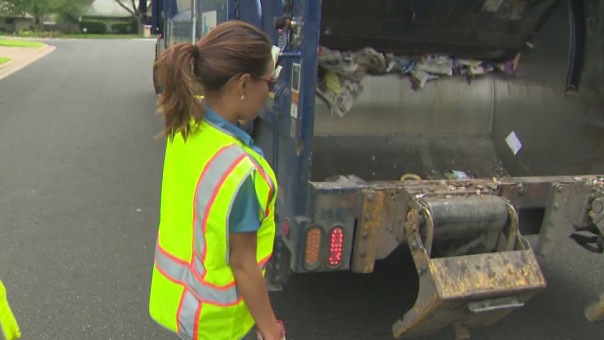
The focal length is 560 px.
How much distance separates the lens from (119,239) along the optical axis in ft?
14.8

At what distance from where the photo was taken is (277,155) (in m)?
3.07

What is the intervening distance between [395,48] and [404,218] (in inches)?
73.1

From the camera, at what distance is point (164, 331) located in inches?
128

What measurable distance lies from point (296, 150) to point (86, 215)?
301cm

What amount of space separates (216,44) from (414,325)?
1533mm

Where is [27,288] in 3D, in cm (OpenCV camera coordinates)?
(-179, 77, 367)

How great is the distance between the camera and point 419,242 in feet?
8.29

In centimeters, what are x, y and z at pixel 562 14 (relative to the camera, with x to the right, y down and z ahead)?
(179, -106, 385)

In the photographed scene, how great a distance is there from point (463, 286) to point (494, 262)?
0.69ft

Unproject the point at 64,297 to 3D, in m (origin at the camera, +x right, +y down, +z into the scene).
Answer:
(-1.51, 0.81, 3.58)

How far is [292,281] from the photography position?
3.90 m

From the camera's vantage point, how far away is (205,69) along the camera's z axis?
1.59m

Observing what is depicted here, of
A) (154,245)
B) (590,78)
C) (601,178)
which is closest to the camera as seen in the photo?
(601,178)

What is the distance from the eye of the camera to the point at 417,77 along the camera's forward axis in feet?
14.0

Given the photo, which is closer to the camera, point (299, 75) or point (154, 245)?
point (299, 75)

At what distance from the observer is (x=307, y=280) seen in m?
3.93

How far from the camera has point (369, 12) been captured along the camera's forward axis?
3816 mm

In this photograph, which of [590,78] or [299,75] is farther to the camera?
[590,78]

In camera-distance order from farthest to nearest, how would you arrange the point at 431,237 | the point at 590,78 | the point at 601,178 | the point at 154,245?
the point at 154,245, the point at 590,78, the point at 601,178, the point at 431,237

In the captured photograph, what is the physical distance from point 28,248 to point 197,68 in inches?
131

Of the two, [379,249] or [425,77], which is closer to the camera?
[379,249]

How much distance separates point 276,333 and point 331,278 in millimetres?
2326
